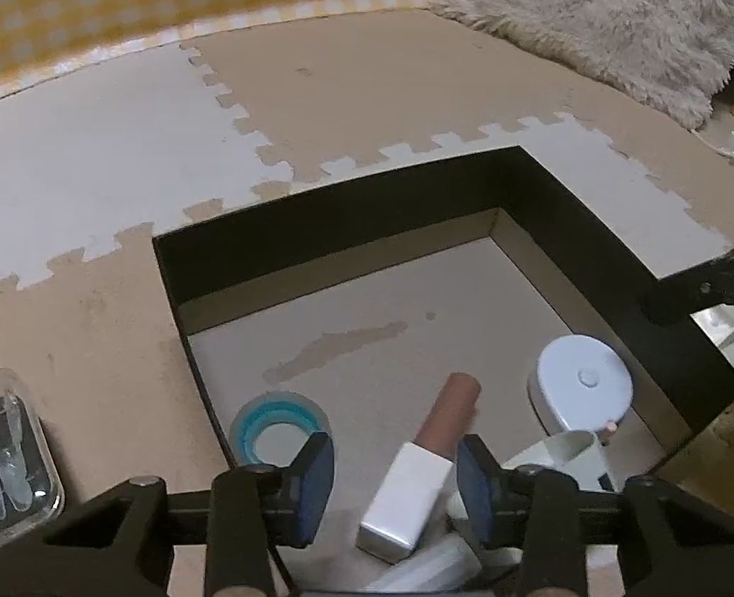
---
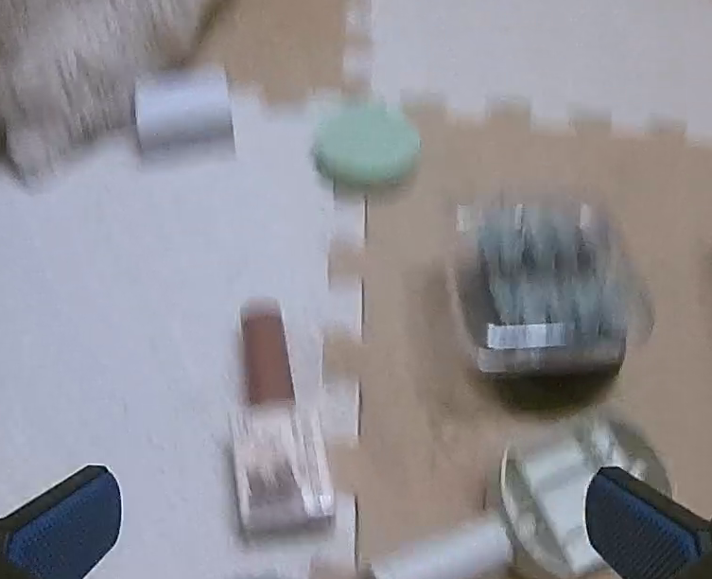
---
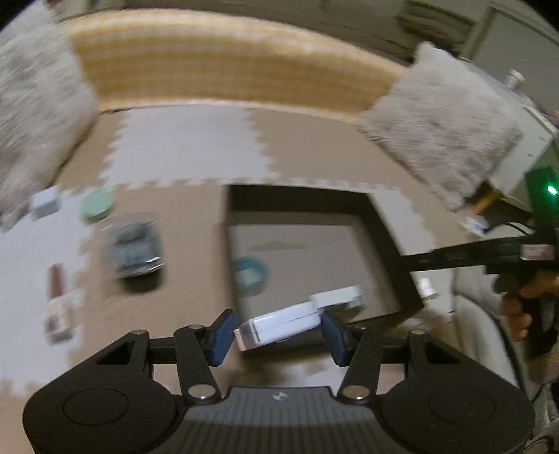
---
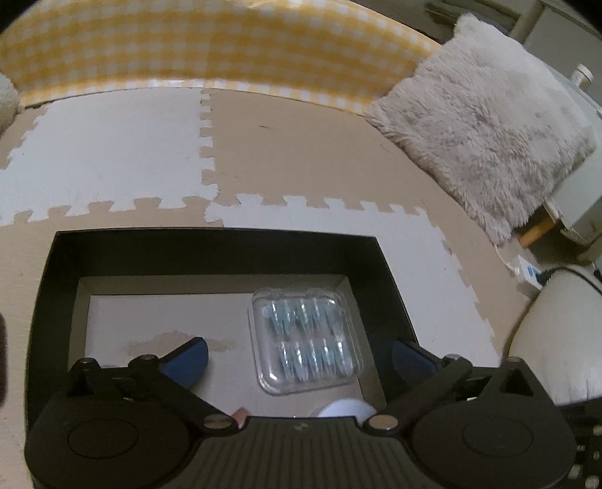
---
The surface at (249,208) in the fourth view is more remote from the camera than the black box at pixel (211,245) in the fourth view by 101 mm.
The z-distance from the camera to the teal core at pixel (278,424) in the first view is 223 mm.
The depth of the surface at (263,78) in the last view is 398 mm.
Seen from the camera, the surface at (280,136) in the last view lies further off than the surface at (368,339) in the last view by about 165 mm.
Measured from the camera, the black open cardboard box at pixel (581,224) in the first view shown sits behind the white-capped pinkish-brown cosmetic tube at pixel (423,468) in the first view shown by 61 mm.
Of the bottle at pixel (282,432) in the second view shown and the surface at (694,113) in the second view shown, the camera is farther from the surface at (694,113) in the second view shown.
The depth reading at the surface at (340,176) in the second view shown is 321 mm.
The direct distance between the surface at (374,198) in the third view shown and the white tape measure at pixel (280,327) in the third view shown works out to 395 mm.
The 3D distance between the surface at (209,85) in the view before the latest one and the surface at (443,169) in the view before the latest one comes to 585 mm.
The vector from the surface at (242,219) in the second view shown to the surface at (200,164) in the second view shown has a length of 43 mm.
